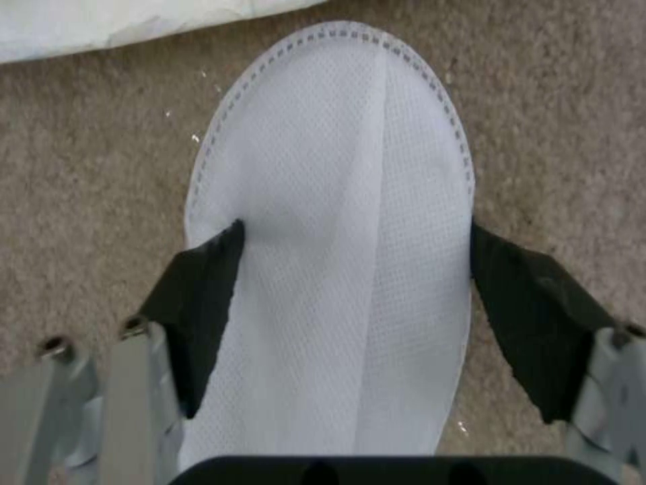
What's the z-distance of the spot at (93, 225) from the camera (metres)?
Somewhere near 0.126 m.

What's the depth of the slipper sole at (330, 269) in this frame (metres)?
The depth is 0.129 m.

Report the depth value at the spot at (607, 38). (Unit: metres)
Maybe 0.109 m.

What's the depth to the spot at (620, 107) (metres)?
Looks like 0.110 m.

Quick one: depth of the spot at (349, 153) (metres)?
About 0.126 m.

